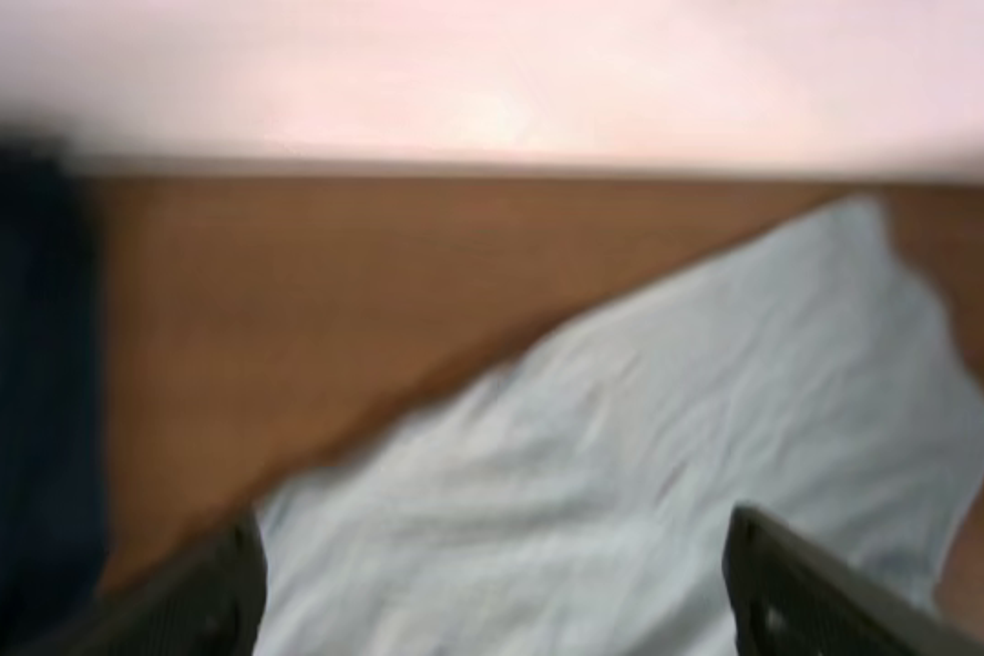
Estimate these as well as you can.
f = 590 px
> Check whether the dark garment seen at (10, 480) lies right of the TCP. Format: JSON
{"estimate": false}
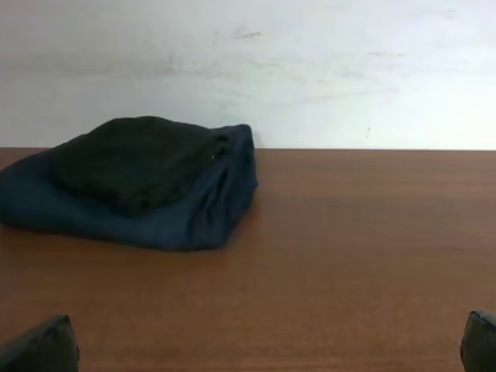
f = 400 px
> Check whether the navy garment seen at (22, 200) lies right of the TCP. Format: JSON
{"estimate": false}
